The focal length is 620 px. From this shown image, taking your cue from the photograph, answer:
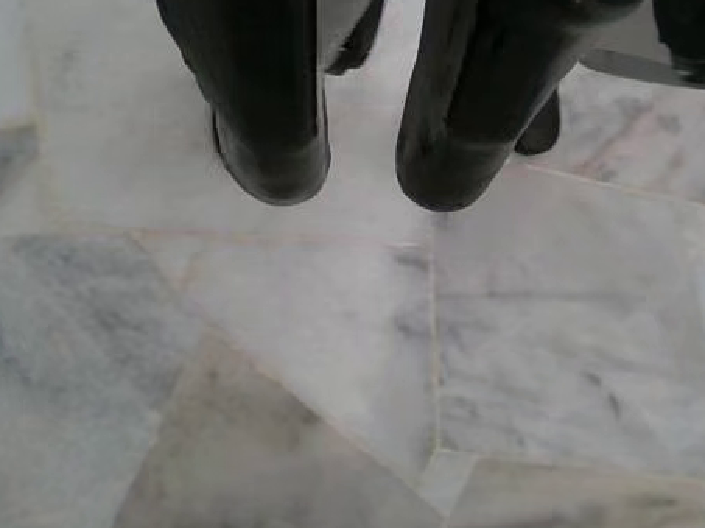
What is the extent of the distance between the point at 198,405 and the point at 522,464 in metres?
0.36

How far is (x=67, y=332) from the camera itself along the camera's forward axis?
595 millimetres

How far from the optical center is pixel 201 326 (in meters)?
0.62

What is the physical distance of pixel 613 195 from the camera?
0.69m

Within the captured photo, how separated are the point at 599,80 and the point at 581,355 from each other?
309 mm

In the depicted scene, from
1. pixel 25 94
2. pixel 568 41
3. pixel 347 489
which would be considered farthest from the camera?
pixel 347 489

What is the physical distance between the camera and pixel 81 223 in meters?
0.59

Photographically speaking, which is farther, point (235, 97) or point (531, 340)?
point (531, 340)

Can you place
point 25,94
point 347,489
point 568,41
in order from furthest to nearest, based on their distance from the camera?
point 347,489 > point 25,94 > point 568,41

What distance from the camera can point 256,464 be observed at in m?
0.64

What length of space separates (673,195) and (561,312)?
191 mm

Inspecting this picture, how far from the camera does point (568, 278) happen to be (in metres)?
0.69

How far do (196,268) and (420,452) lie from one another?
305 millimetres

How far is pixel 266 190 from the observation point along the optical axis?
3.53 inches

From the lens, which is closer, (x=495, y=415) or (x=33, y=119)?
(x=33, y=119)

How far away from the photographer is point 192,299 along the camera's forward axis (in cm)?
61.3

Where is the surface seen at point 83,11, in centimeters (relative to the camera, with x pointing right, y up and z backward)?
(-25.6, 24.0, -57.2)

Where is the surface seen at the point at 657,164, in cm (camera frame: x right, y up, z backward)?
(34.9, 11.4, -69.2)

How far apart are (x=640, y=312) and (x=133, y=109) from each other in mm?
591

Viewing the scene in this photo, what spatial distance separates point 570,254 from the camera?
683 millimetres

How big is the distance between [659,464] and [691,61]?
57.1cm

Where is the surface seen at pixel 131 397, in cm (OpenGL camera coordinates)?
(-21.5, -13.0, -61.1)
